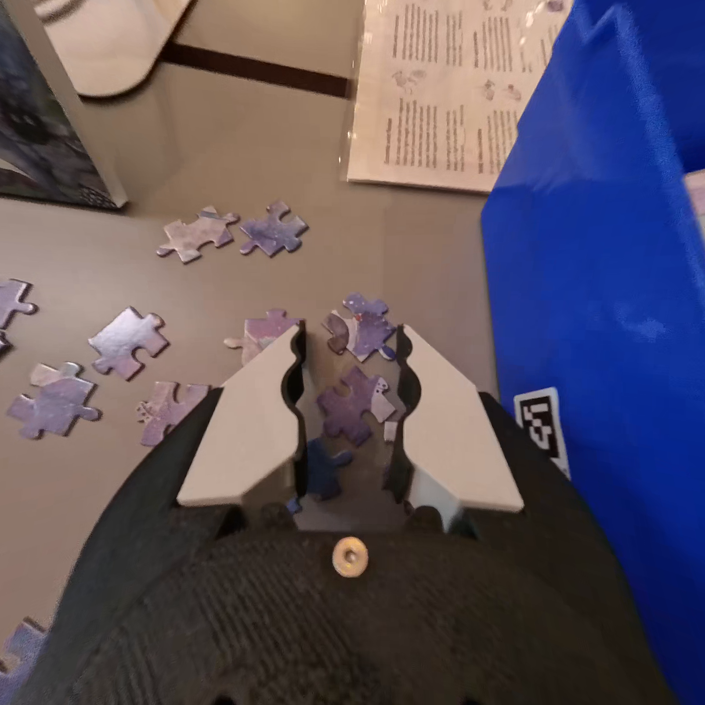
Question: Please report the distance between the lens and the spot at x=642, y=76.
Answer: 7.0 centimetres.

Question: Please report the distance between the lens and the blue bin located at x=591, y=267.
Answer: 8.6 centimetres.

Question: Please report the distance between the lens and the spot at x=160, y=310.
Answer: 15.9 centimetres.

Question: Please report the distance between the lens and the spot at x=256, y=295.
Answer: 16.3 centimetres.

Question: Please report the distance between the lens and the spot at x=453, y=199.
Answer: 18.4 centimetres.

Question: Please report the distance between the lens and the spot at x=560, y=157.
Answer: 10.1 centimetres.

